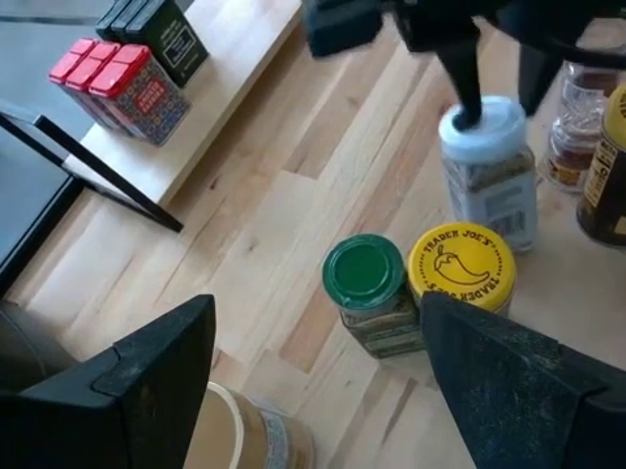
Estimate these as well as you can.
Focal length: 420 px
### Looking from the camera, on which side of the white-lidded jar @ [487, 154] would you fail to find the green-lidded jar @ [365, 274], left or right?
right

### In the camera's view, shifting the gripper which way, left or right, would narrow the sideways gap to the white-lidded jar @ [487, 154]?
right

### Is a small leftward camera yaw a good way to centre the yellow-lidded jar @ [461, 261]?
no

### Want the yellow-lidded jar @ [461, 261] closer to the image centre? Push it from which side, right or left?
right

